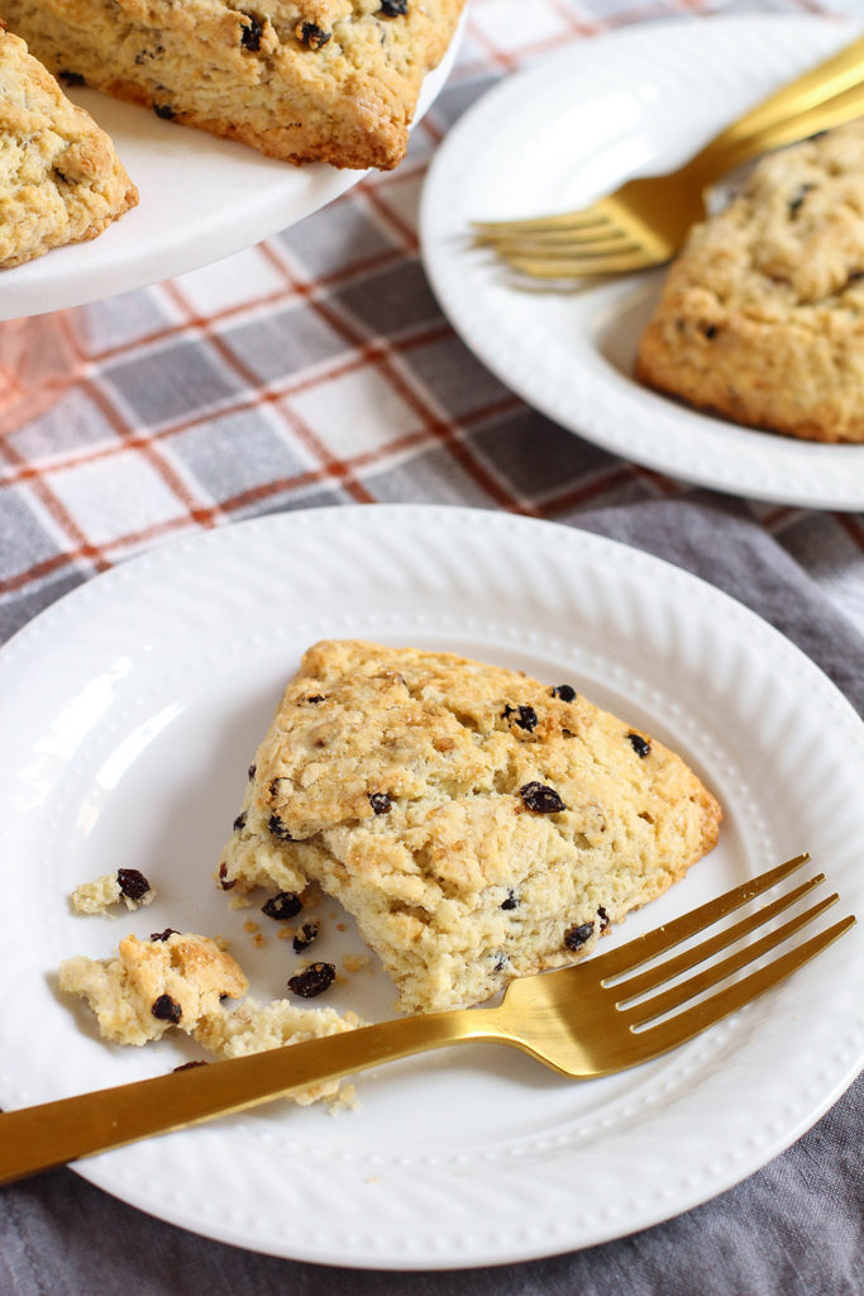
Q1. How far off is the crumbled piece of scone at (464, 815) from whoever took this picture? I need it in cm. Leave out the unit.
A1. 41.5

Q2. Say the depth of the spot at (43, 815). I need it in cm. Leave out the unit.
A2. 43.6

Q3. What is the distance between the camera and the spot at (215, 685)? I need it in cm. Leave out the unit.
A3. 47.1

Q4. So how far away from us is the scone crumb at (154, 985) in this picture? I need it in cm. Leave out the unit.
A4. 39.7

Q5. What distance is the spot at (348, 787) from the camera at? I need it in cm. Leave out the unit.
A5. 41.8

Q6. Find the distance between the spot at (304, 1070) and the camera. I need it in cm. Leave out the unit.
A6. 38.2

